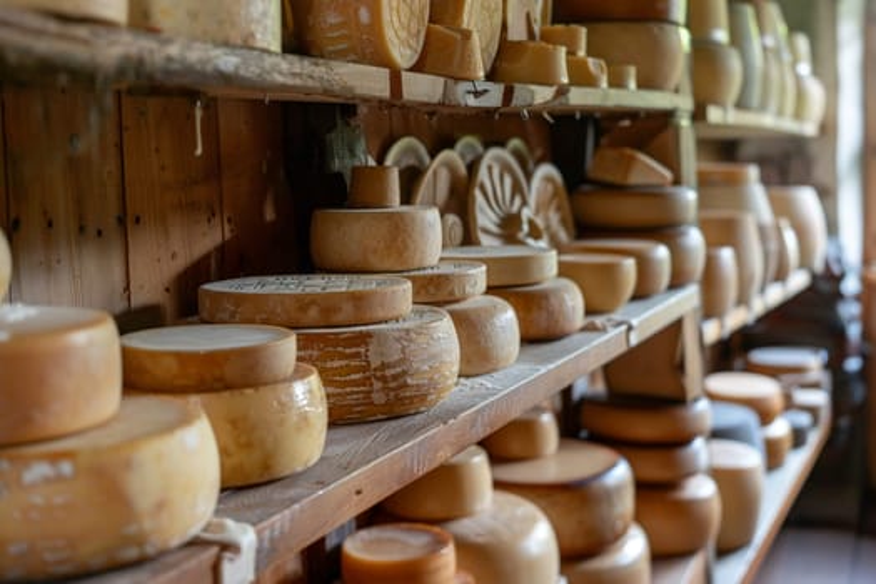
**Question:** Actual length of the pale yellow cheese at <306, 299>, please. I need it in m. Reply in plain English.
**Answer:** The length of the pale yellow cheese at <306, 299> is about 0.28m.

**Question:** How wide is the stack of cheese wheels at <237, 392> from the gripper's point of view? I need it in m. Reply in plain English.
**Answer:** Edge to edge, the stack of cheese wheels at <237, 392> spans 0.26m.

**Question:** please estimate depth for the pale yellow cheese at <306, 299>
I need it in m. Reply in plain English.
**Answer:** In camera coordinates, the pale yellow cheese at <306, 299> has a depth of 2.25m.

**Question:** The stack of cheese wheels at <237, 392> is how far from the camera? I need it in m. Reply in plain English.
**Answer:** The distance from the camera to the stack of cheese wheels at <237, 392> is 2.00m.

